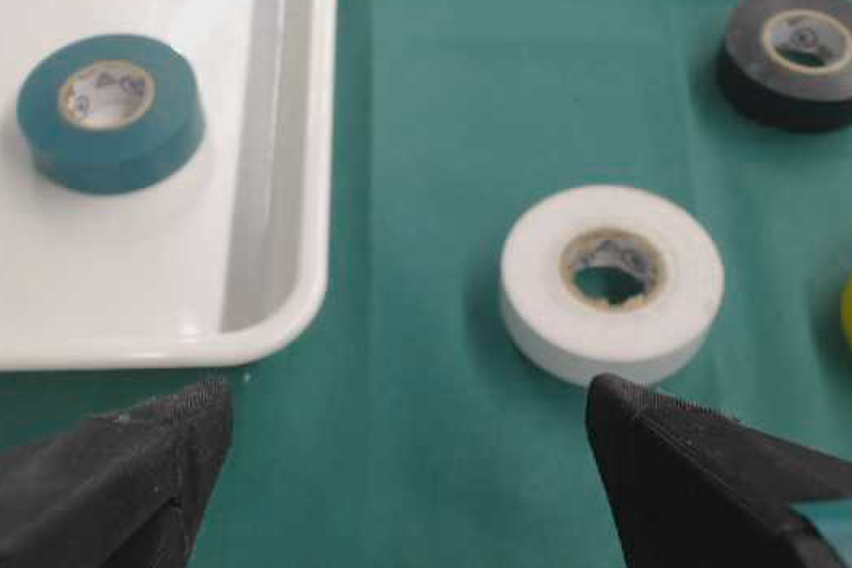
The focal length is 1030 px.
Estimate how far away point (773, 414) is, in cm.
34.5
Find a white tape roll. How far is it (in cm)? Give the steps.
Pixel: (625, 230)
Endpoints: (501, 285), (722, 285)
Size in pixels = 722 − 501 = 221 px
Physical size ≈ 7.5 cm
Depth = focal length × physical size ÷ size in pixels = 1030 × 7.5 ÷ 221 = 35.0 cm
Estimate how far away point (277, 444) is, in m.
0.344
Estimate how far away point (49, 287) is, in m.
0.379
